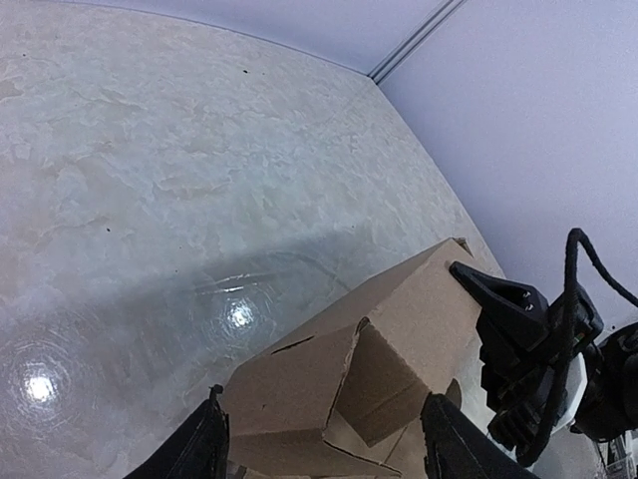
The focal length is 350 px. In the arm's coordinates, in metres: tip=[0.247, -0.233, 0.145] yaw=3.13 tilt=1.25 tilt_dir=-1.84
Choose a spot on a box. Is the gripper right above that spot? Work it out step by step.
Box: pixel (313, 404)
Where the gripper would land: (263, 430)
Gap right in the picture ≈ 0.009 m
Gap up in the picture ≈ 0.008 m
Picture right, in the arm's axes = (cos(yaw), sin(yaw)) = (cos(3.13), sin(3.13)) = (-1.000, 0.012)
Picture up, in the arm's axes = (-sin(yaw), cos(yaw)) = (-0.012, -1.000)
Move = gap right × picture right + gap up × picture up = 0.009 × (-1.000, 0.012) + 0.008 × (-0.012, -1.000) = (-0.009, -0.008) m
Goal = tip + move = (0.247, -0.233) + (-0.009, -0.008) = (0.238, -0.241) m
Distance to move = √((-0.009)² + (-0.008)²) = 0.012 m
Lined up (within 0.02 m)? 0.012 < 0.02, so yes
